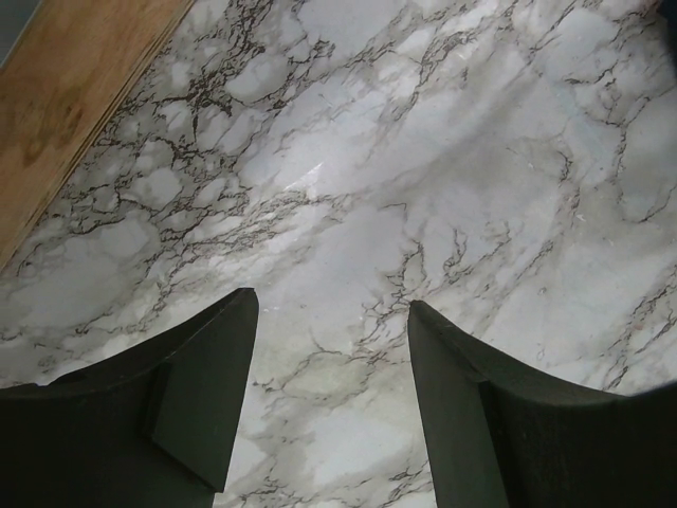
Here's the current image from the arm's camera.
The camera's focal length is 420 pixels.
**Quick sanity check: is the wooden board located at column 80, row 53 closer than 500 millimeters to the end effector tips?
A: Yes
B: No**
A

